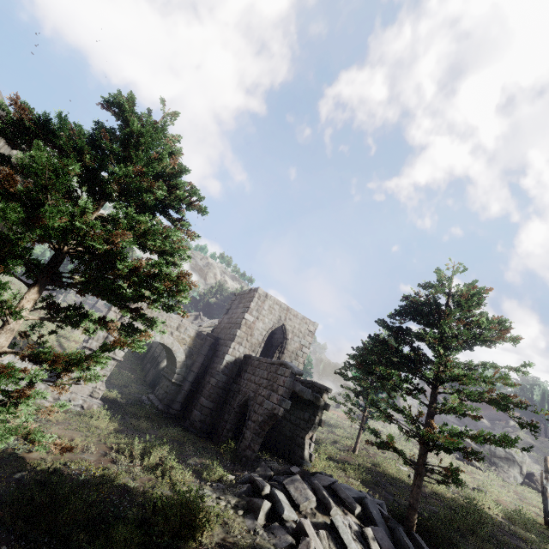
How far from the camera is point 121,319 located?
16.7 meters

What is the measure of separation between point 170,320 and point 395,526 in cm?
1547

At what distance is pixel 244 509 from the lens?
28.9 feet

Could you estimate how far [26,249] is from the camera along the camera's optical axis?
4352mm

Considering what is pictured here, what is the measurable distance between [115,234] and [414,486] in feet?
42.9

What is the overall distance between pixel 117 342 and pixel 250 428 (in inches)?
410

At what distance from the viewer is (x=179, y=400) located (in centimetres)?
1798

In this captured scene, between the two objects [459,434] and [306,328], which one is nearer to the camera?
[459,434]

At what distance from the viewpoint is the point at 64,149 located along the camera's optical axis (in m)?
5.64

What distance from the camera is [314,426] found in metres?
14.7

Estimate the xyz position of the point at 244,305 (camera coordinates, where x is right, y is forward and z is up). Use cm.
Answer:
(-222, 1997, -228)

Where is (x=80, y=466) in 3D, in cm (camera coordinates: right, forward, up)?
(-620, 877, -612)

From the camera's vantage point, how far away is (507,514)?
16984mm

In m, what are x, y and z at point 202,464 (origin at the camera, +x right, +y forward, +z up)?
(-3.05, 11.54, -7.99)

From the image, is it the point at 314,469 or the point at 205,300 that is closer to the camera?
the point at 314,469

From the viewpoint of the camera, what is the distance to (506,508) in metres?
18.0

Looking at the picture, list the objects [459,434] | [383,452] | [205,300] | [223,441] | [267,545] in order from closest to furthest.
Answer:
1. [267,545]
2. [459,434]
3. [223,441]
4. [383,452]
5. [205,300]

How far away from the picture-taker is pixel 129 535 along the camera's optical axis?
5.93 metres

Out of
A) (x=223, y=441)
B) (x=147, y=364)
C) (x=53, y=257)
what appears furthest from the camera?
(x=147, y=364)

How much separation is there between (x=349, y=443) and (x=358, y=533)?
15.0m

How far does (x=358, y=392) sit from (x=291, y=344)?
6.54 metres

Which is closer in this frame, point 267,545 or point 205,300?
point 267,545

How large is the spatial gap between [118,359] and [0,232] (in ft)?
45.0
